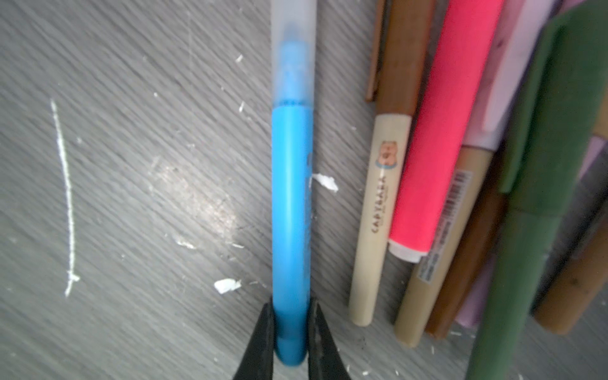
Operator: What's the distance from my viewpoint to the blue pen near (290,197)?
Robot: approx. 74 millimetres
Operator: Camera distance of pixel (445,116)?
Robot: approx. 71 millimetres
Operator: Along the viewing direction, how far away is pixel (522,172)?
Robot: approx. 69 millimetres
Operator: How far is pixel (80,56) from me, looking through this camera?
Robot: approx. 80 millimetres
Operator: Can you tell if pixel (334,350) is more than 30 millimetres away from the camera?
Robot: yes
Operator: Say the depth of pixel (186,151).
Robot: approx. 86 millimetres
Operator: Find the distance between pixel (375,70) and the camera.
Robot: approx. 75 millimetres
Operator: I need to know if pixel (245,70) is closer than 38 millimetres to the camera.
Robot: no
